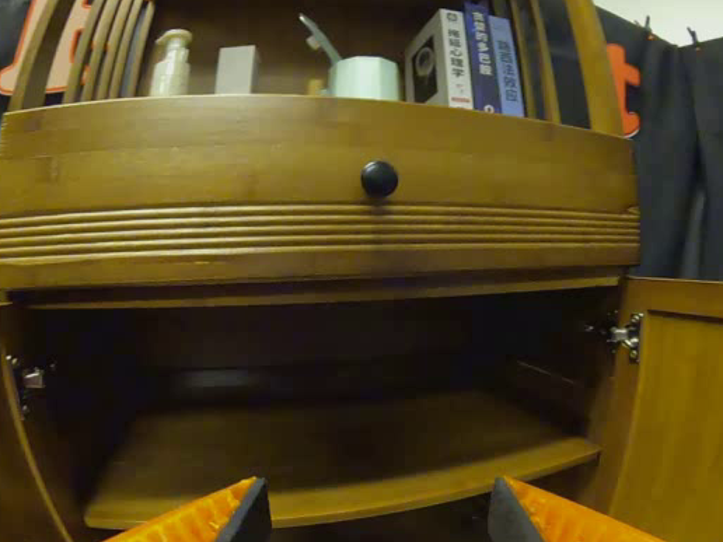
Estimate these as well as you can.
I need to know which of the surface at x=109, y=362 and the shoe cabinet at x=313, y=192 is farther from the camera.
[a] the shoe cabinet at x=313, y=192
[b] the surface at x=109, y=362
b
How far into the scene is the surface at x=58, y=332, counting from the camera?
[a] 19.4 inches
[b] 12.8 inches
b
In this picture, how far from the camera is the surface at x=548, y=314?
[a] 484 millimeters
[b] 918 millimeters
a
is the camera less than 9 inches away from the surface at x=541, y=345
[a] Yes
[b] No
b
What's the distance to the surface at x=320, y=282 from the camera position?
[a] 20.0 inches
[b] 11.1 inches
b
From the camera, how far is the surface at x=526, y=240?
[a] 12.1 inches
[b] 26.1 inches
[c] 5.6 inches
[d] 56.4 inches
a
